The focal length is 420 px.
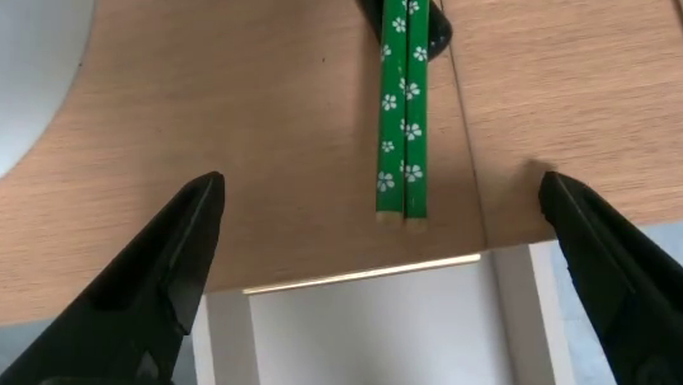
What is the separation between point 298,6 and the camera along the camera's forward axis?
0.429 ft

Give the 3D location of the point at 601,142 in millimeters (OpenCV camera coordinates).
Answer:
(75, -14, 118)

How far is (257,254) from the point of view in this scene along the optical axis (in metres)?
0.13

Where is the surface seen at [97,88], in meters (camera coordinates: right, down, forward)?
(-0.076, -0.032, 0.132)

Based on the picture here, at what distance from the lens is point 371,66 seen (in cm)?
12.8

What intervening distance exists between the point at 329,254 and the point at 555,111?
79mm

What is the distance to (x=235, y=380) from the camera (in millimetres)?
428

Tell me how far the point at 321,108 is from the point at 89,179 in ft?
0.24

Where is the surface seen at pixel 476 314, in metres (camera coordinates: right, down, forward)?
(0.162, 0.145, 0.490)

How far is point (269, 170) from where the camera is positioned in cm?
12.7

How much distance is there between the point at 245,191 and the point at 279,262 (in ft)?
0.08

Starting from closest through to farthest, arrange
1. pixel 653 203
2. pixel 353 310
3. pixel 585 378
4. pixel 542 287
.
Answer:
pixel 653 203, pixel 542 287, pixel 353 310, pixel 585 378

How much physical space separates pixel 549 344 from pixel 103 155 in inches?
14.59

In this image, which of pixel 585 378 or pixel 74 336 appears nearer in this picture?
pixel 74 336

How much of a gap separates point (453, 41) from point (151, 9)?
9.6 cm

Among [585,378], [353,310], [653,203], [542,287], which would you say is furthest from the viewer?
[585,378]

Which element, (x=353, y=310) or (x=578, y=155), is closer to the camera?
(x=578, y=155)

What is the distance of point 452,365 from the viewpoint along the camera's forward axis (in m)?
0.49

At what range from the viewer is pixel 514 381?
48.2 centimetres

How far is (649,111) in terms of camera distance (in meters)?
0.12

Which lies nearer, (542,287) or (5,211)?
(5,211)

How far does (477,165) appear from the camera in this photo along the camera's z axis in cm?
12.1

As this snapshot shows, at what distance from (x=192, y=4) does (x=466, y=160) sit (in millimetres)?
99
